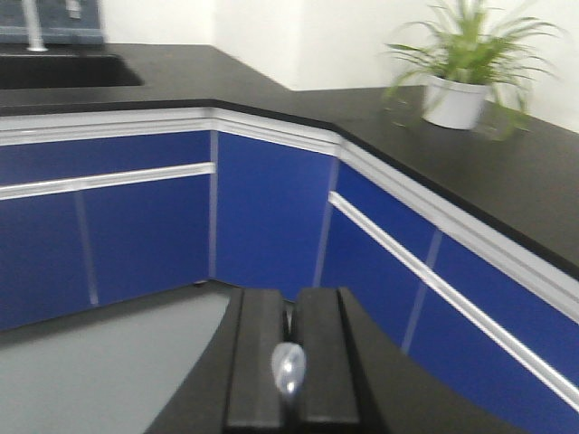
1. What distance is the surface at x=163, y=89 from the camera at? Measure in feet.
4.2 ft
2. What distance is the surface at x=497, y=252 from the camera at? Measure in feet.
2.8 ft
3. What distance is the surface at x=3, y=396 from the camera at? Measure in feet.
3.9 ft
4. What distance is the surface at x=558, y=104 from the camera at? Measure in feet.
4.6 ft
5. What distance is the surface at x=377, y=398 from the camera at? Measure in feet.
0.2 ft
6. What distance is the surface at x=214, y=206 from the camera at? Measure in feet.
4.8 ft
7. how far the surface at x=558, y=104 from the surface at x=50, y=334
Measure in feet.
5.7 ft
